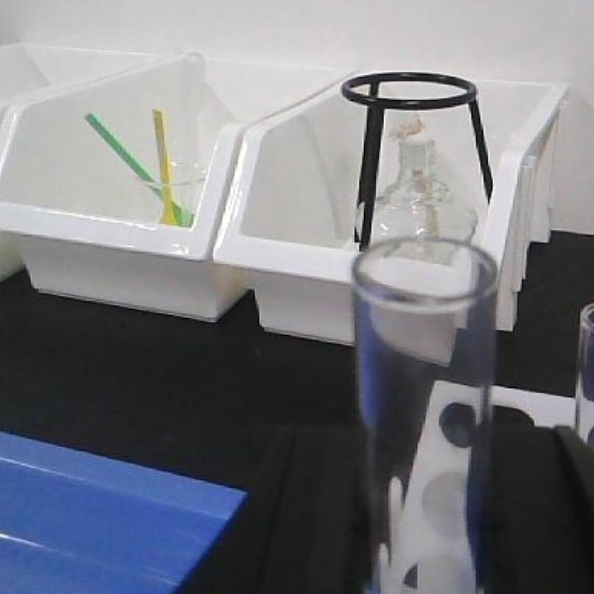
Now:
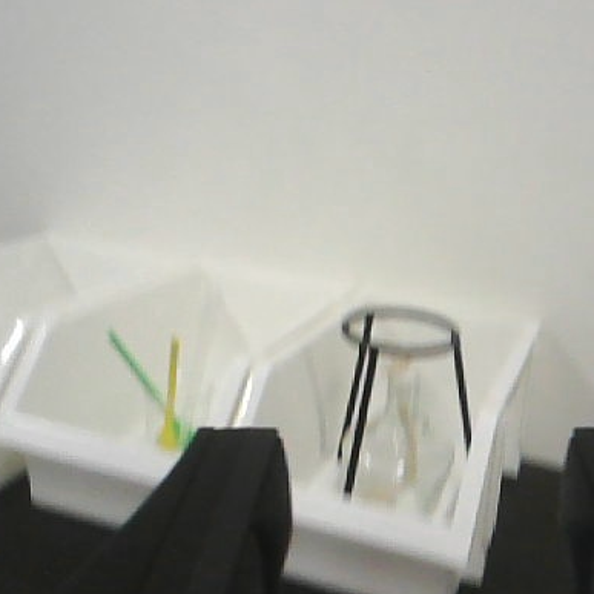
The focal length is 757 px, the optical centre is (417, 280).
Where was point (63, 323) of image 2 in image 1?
[35, 100]
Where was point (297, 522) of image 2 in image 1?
[308, 282]
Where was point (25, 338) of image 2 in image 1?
out of view
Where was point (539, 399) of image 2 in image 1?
[567, 169]
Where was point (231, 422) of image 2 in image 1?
[227, 188]
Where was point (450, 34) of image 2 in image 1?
out of view
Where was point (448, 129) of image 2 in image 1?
out of view
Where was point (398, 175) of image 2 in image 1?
out of view
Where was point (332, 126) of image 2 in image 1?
out of view
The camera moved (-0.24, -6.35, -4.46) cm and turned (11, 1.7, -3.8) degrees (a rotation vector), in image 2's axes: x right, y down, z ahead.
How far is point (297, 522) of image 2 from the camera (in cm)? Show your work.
Same point in image 1: (308, 282)
Lens distortion: small
Corrected for the turn = (308, 282) rotated by (-11, -1.7, 3.8) degrees = (278, 421)
Shift in y = 421 - 522 = -101 px
Pixels from centre = 421 - 280 = 141 px
Depth = (focal length * move down - pixels from centre * move ahead) / shift = (757 * (-6.35) - 141 * (-4.46)) / (-101) = (-4806.95 - (-628.86)) / (-101) = -4178.09 / (-101) = 41.4 cm
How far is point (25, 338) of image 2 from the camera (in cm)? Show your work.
Same point in image 1: out of view, so can't triangulate
Estimated depth ≈ 50.6 cm
